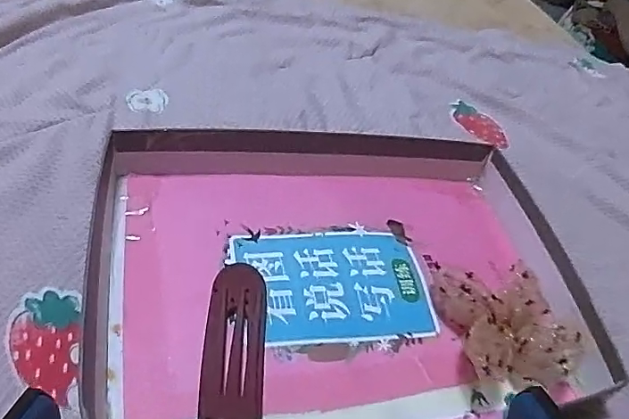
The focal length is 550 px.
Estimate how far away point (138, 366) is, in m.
0.28
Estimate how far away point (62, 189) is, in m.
0.35
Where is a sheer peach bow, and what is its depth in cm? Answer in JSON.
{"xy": [513, 329], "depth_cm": 31.2}
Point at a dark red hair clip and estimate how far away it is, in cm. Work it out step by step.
Pixel: (232, 360)
Opposite edges: (201, 357), (264, 358)
Apparent span = sqrt((264 - 201)^2 + (358 - 357)^2) = 63 px
Physical span: about 3.3 cm
Depth = focal length * physical span / apparent span = 550 * 3.3 / 63 = 28.8 cm
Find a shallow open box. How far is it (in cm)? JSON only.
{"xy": [540, 222], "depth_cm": 37.2}
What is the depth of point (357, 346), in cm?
31.2
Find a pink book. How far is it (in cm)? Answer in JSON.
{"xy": [174, 258], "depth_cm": 33.6}
